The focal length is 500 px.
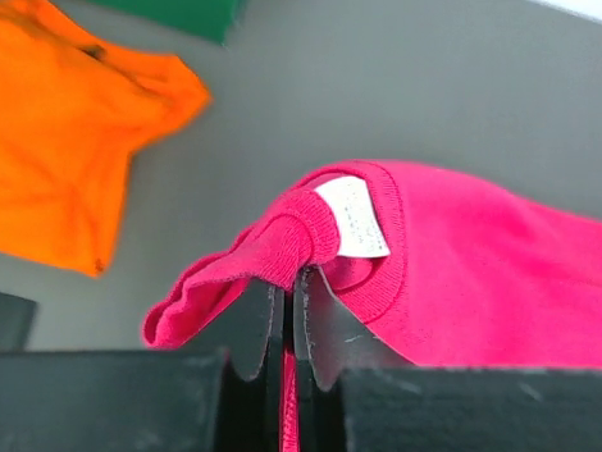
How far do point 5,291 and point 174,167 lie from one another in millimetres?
183

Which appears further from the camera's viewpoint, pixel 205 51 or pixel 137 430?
pixel 205 51

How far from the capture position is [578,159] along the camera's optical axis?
538mm

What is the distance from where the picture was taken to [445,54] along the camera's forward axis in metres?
0.53

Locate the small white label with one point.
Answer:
(354, 217)

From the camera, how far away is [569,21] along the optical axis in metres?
0.56

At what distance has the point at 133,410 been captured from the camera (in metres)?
0.03

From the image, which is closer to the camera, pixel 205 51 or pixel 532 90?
pixel 205 51

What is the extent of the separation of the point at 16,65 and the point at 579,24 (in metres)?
0.58

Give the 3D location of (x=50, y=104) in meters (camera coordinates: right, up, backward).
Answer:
(-0.205, 0.100, -0.397)

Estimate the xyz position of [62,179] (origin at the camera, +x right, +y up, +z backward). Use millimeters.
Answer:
(-207, 40, -425)

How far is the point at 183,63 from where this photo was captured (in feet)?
1.53

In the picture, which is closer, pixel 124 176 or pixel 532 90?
pixel 124 176

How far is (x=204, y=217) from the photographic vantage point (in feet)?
1.53

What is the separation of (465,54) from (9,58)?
17.39 inches

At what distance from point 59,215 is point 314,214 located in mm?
350

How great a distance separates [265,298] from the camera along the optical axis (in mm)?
105

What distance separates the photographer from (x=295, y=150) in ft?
1.60
